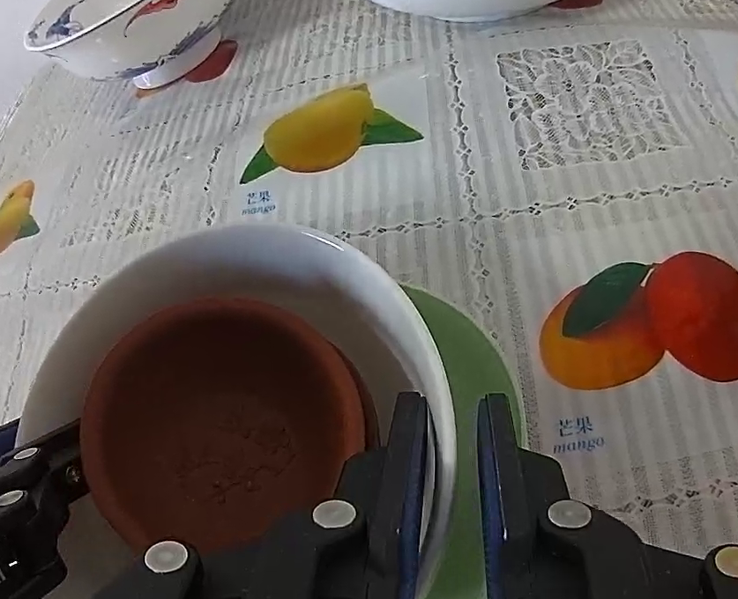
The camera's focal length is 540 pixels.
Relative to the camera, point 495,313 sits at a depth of 19 cm.
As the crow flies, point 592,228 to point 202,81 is 27 cm.
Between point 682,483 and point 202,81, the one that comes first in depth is point 682,483.
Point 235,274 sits 14 cm from the camera.
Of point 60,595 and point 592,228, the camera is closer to point 60,595.
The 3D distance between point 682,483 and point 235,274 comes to 15 cm.
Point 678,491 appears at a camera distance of 14 cm.
